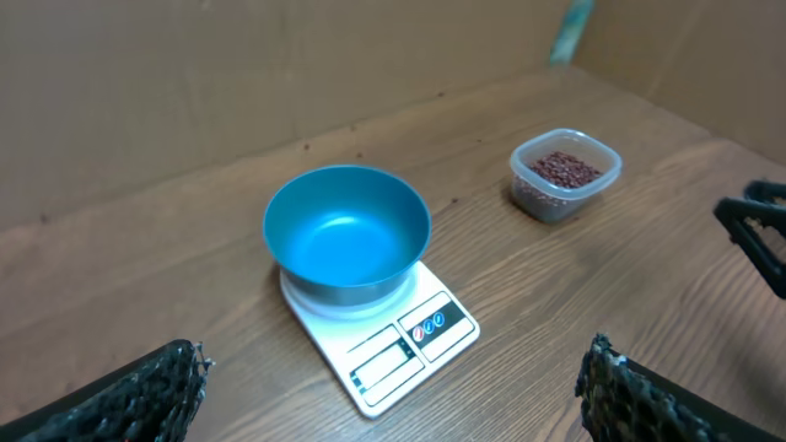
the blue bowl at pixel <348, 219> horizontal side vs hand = left
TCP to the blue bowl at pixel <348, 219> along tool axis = 364 millimeters
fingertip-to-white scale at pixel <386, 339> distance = 319 millimeters
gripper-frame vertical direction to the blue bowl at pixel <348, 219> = down
